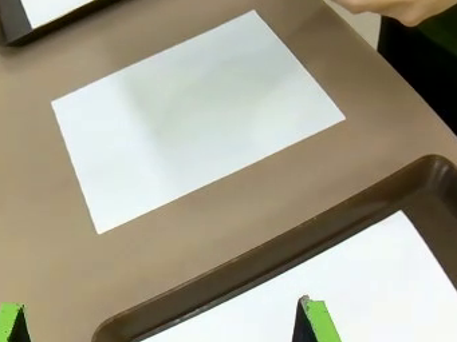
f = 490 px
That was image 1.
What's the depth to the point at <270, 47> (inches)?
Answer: Approx. 23 in
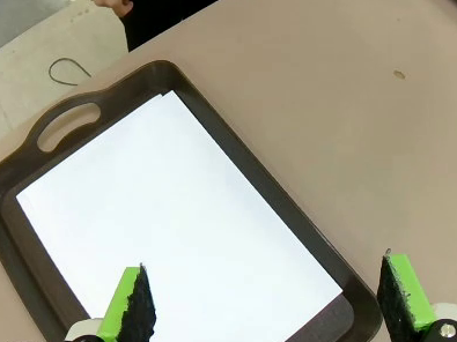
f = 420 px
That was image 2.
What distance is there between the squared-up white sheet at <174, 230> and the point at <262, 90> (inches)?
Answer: Approx. 8 in
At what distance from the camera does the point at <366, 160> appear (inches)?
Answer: Approx. 18 in
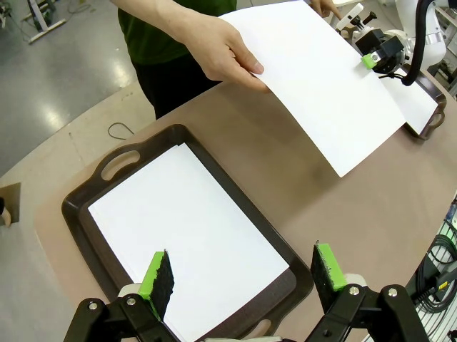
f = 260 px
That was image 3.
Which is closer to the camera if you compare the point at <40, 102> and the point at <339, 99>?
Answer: The point at <339, 99>
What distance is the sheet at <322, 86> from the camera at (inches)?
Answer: Approx. 13 in
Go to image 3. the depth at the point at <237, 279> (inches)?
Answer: Approx. 16 in
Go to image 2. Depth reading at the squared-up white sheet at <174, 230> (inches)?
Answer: Approx. 17 in
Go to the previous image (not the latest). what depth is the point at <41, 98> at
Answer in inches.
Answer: Approx. 57 in
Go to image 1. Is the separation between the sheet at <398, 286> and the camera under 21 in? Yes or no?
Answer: Yes
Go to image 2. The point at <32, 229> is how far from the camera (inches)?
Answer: Approx. 17 in
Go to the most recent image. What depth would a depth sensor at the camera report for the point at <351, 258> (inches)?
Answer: Approx. 16 in
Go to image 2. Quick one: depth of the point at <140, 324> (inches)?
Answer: Approx. 5 in
